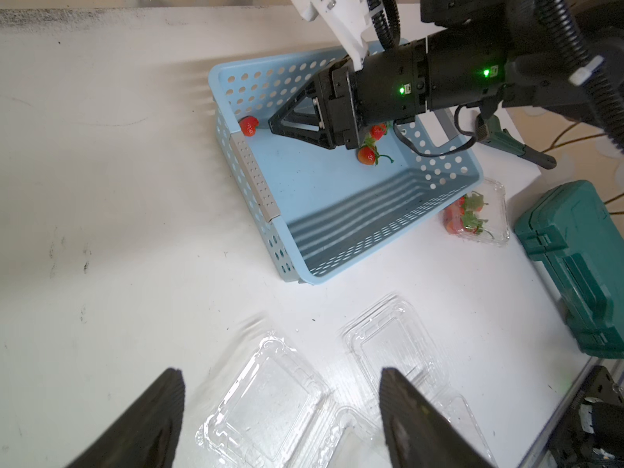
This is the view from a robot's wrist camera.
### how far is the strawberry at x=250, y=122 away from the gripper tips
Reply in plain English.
29.4 cm away.

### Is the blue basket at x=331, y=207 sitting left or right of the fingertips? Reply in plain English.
Right, that's it.

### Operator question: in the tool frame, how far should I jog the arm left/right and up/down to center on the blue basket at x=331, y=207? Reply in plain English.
Move the gripper 6.5 cm to the right and 3.9 cm down.

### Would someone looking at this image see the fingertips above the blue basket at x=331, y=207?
No.

